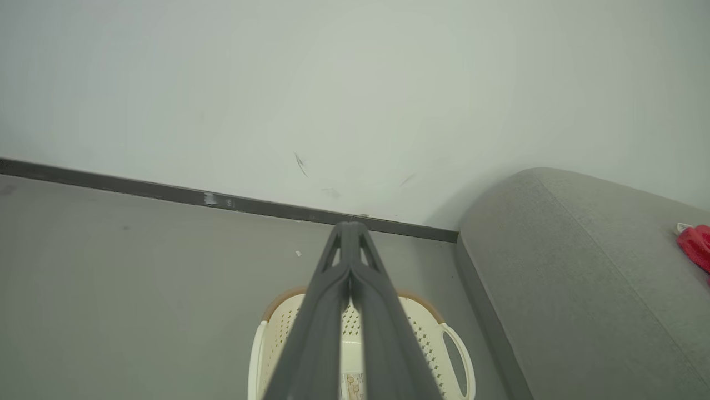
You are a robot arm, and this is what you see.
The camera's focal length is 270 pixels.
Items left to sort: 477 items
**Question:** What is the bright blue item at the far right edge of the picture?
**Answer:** The item at the far right edge is red, not blue.

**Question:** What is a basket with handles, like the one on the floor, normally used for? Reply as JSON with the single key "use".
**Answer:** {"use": "holding and carrying things such as laundry"}

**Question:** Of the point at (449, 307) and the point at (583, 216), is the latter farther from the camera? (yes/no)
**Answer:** no

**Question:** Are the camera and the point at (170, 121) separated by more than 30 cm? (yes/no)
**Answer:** yes

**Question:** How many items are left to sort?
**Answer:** 477 items

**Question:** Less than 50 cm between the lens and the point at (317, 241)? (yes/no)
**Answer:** no

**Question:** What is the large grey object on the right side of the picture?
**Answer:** It looks like part of a grey upholstered sofa.

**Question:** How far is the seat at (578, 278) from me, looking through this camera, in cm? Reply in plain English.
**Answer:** The depth is 39.5 cm.

